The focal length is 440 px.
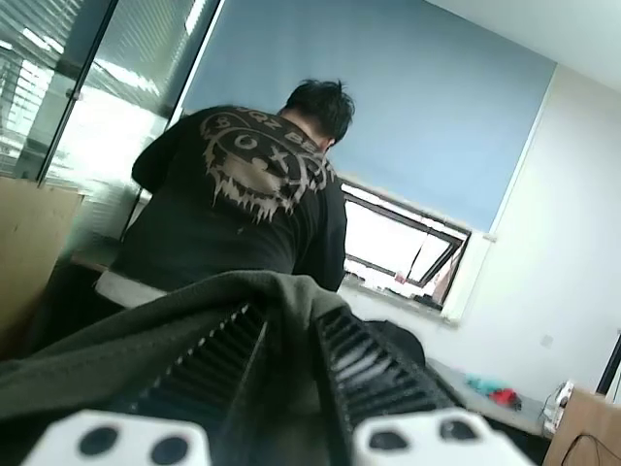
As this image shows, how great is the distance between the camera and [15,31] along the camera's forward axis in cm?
111.1

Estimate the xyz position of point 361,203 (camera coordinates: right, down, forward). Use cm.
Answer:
(23.2, -17.2, 250.9)

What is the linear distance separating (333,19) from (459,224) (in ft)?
4.460

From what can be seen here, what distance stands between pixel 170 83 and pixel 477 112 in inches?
66.18

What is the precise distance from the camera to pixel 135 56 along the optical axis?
65.73 inches

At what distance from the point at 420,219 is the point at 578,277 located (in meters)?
1.061

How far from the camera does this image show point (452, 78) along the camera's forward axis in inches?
98.98

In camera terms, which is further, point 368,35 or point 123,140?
point 368,35

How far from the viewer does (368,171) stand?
2.494m

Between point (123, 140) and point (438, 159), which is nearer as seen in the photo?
point (123, 140)

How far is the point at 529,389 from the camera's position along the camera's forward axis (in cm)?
268.0

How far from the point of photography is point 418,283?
2.584 metres

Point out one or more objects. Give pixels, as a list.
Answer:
- dark shirt (147, 331)

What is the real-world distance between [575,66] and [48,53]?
2660 mm

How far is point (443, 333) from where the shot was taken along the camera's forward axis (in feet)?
8.588

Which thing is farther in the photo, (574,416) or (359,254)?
(359,254)

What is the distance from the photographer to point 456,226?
257.0cm

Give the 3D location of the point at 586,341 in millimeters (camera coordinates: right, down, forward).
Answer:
(1635, 664, 2704)
